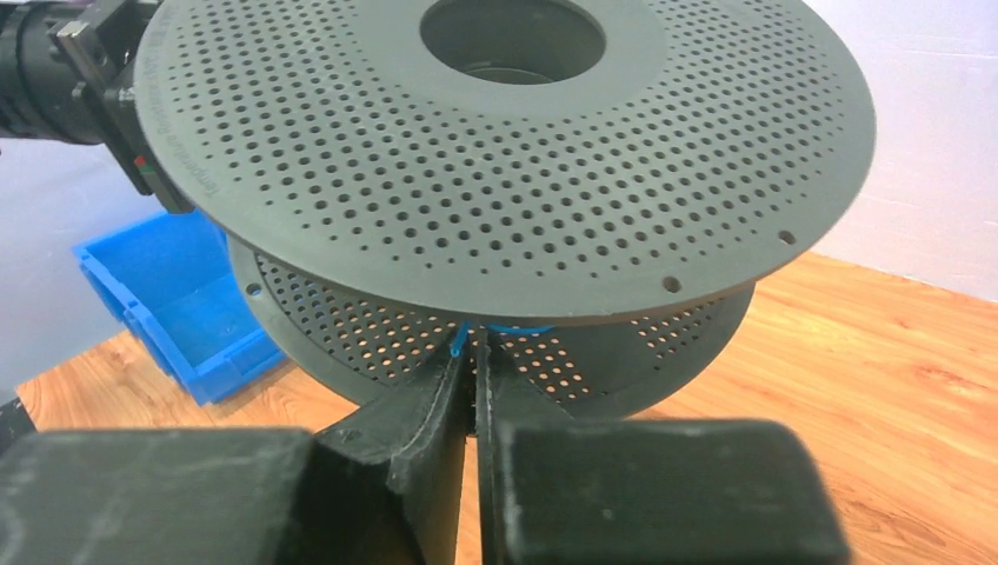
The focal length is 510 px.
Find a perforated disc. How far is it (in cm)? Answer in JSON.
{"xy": [593, 193], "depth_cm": 10.6}
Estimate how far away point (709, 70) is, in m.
0.135
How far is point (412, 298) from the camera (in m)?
0.089
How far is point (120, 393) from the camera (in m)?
0.514
